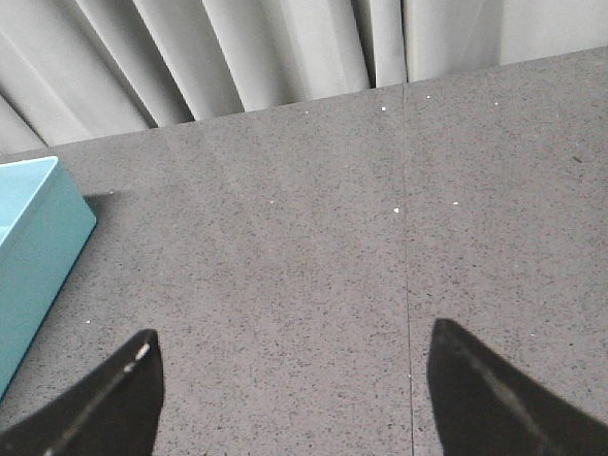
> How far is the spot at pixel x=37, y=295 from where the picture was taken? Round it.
~55 centimeters
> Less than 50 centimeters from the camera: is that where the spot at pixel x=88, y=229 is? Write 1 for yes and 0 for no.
0
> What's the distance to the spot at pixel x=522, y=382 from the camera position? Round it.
~9 centimeters
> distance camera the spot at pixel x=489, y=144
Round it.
~56 centimeters
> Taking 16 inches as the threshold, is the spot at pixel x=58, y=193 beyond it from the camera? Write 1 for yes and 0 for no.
1
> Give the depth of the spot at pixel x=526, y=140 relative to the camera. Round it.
~54 centimeters
